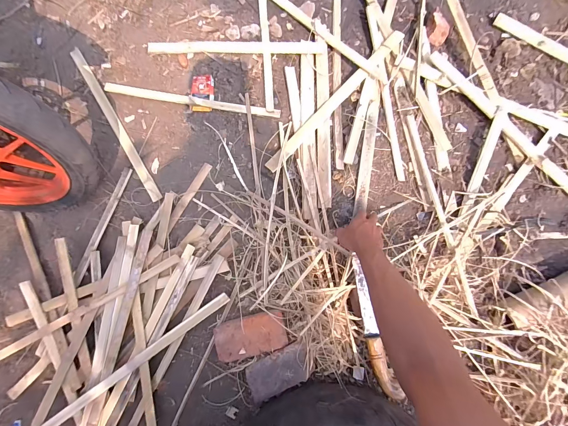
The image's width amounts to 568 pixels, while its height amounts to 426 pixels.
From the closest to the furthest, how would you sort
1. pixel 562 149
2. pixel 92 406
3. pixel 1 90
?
1. pixel 1 90
2. pixel 92 406
3. pixel 562 149

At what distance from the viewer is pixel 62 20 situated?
85.9 centimetres

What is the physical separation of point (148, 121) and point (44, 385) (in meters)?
0.746

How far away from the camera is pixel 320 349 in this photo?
61.8cm

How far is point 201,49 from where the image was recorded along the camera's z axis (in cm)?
80.7

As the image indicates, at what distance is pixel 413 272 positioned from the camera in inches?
26.49

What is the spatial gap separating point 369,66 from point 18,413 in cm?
131.0

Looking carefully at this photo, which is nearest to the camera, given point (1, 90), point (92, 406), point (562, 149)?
point (1, 90)

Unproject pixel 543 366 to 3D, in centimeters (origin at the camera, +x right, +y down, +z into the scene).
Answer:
(57.7, 34.2, 60.0)

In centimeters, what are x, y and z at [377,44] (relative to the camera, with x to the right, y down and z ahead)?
(26.5, -48.0, 76.7)

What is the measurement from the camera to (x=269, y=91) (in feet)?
2.554

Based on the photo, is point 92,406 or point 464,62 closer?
point 92,406

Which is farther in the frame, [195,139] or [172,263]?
[195,139]

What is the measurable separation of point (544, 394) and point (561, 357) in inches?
3.46

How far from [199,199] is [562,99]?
1029 millimetres

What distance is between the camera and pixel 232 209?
0.744 m

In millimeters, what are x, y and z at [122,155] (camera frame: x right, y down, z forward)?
(-469, -167, 781)

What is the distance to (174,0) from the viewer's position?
85.4cm

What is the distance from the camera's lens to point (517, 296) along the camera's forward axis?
644 millimetres

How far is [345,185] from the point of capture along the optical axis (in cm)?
73.6

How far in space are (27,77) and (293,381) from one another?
45.71 inches

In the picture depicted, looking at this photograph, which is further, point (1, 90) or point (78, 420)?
point (78, 420)

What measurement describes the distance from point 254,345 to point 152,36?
0.950 meters
